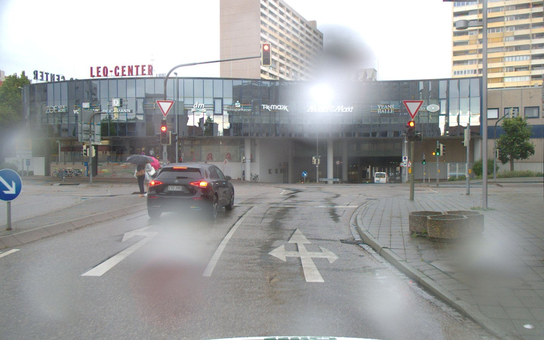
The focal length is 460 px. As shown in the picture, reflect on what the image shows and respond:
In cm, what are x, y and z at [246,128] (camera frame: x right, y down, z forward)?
(-377, -467, 5757)

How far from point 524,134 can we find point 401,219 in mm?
50611

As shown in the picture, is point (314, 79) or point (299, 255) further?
point (314, 79)

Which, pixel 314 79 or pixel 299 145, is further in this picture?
pixel 299 145

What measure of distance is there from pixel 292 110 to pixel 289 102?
1.00 meters

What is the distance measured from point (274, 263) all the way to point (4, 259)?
4071mm

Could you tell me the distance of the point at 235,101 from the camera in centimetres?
5763

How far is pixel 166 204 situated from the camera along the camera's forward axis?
38.2 feet

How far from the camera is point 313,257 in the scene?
7600 millimetres

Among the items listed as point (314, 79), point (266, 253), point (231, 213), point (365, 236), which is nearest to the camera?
point (266, 253)

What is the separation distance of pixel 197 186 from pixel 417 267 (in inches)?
255

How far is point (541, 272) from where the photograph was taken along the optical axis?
6261 mm

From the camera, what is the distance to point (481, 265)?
22.2 ft

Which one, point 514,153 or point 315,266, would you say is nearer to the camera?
point 315,266

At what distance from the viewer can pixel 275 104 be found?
191 feet

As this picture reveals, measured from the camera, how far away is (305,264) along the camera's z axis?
23.3ft

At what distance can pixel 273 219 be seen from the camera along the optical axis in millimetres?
12408

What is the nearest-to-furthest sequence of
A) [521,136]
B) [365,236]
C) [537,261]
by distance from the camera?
[537,261] → [365,236] → [521,136]

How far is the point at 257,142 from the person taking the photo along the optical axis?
63361 mm

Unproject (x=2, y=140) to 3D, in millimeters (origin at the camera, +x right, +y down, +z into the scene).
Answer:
(-41543, -3829, 69429)

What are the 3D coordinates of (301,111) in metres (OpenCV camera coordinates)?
(3.22, -6.86, 59.41)

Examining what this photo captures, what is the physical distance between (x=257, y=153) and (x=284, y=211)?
49.5m

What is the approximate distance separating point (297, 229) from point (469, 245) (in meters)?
3.78
